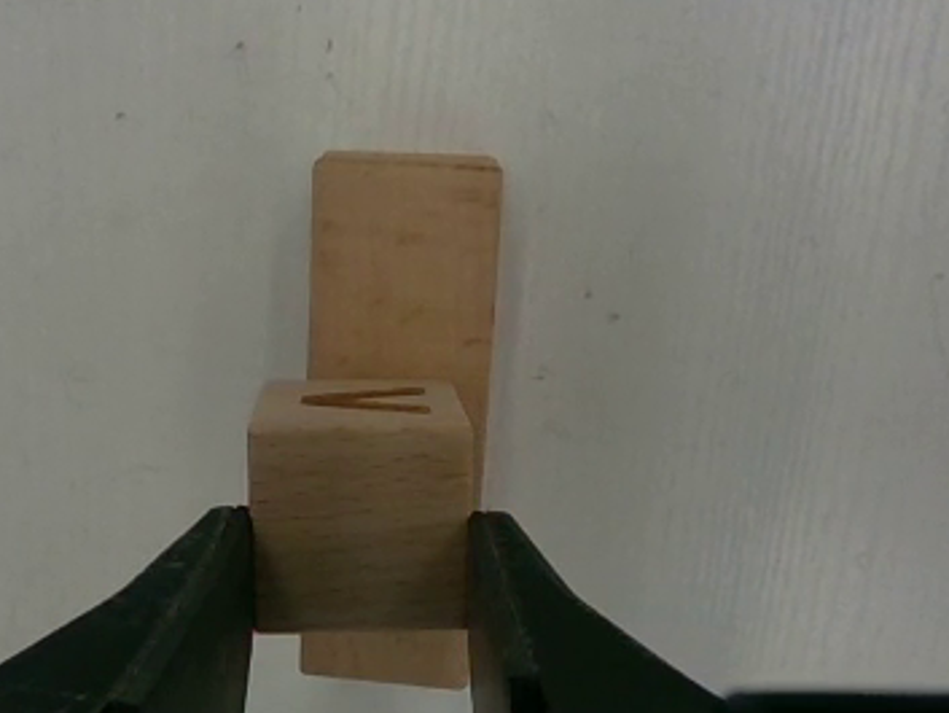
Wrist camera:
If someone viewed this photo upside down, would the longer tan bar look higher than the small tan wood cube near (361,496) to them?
no

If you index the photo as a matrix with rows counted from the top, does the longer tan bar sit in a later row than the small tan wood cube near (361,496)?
no

